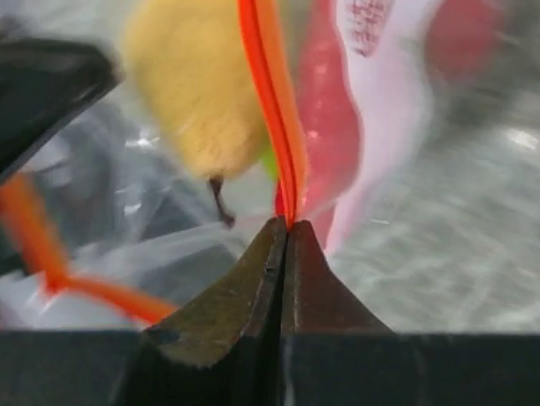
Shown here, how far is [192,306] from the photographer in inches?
3.57

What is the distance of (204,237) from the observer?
0.504m

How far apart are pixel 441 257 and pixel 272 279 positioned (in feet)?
0.926

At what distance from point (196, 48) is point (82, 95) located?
4.4 cm

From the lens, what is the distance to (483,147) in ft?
1.059

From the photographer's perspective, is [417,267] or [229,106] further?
[417,267]

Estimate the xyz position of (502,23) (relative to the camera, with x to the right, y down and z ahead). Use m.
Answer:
(0.128, -0.099, 0.296)

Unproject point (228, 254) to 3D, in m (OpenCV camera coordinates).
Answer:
(-0.035, 0.043, 0.491)

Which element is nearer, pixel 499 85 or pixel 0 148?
pixel 0 148

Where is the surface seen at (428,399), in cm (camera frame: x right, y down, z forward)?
(0.9, 1.1, 3.1)

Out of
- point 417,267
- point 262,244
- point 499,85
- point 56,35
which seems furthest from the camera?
point 56,35

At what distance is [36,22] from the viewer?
62.5 cm

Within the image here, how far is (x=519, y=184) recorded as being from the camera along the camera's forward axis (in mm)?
314

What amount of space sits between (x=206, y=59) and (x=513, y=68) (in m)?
0.185

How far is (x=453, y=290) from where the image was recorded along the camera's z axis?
0.361 m

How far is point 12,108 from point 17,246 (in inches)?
12.66

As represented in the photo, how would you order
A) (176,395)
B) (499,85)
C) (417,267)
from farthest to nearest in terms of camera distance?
(417,267), (499,85), (176,395)

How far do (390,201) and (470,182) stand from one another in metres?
0.060

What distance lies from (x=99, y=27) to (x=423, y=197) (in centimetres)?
36.7

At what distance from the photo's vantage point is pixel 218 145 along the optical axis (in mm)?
206

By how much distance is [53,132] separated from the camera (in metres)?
0.195

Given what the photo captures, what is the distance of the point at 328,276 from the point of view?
0.336 ft

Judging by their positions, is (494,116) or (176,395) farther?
(494,116)
